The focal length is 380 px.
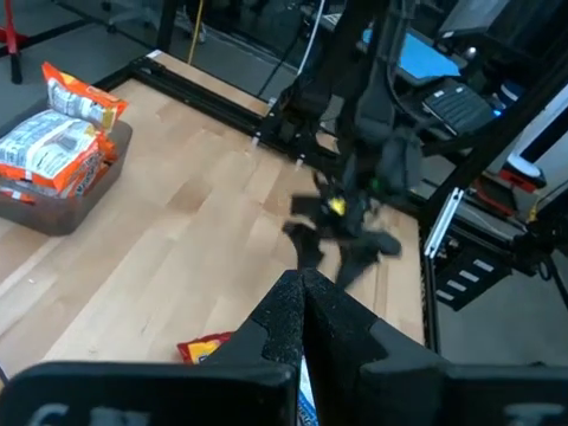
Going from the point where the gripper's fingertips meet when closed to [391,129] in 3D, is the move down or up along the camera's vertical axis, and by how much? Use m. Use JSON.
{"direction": "up", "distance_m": 0.125}

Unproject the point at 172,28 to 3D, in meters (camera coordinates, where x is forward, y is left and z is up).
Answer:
(2.359, 0.702, 1.153)

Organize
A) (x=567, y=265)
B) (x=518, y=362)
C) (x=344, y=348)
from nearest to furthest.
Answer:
1. (x=344, y=348)
2. (x=518, y=362)
3. (x=567, y=265)

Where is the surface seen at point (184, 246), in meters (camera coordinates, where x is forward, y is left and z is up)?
(0.564, 0.150, -0.050)

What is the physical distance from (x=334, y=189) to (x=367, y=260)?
0.331 feet

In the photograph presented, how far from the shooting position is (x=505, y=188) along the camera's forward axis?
10.703 ft

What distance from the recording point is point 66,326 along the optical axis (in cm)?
41.6

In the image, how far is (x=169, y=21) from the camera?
2.316 meters

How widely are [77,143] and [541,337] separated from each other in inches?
100.47

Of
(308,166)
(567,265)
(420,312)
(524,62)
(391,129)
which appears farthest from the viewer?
(524,62)

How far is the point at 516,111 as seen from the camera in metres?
0.682

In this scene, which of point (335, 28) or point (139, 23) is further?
point (139, 23)

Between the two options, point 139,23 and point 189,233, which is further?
point 139,23

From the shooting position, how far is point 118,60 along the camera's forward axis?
252.4 centimetres

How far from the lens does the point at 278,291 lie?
0.089 metres

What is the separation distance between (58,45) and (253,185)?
7.771 ft

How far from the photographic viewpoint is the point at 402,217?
869mm

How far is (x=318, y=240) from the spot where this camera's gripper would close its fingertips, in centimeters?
45.8

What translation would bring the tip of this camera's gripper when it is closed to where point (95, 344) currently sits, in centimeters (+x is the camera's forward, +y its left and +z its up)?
(30.6, 21.7, -12.9)

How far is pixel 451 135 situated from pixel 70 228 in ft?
3.316

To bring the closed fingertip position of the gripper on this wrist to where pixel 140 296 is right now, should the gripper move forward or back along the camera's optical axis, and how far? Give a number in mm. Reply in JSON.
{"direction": "forward", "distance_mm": 369}

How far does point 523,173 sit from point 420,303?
2.750 meters

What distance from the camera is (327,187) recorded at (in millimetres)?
501

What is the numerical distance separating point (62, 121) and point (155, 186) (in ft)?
0.584

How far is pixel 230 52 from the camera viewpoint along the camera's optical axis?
327.6 centimetres

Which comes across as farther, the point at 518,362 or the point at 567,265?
the point at 567,265

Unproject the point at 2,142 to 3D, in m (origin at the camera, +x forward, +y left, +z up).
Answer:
(0.438, 0.337, 0.085)
